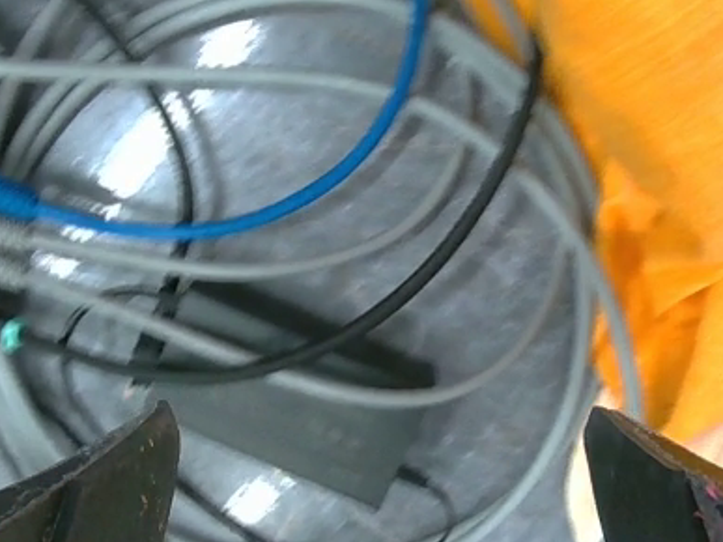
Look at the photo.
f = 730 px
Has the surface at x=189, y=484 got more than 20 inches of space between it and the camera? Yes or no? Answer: No
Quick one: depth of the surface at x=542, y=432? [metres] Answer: Approximately 0.317 metres
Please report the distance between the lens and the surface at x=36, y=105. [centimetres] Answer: Approximately 30.9 centimetres
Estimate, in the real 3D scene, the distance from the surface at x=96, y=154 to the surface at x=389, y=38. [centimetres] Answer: Approximately 13.2 centimetres
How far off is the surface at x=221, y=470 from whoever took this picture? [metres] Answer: Approximately 0.335 metres
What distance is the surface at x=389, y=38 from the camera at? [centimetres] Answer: Approximately 29.8 centimetres
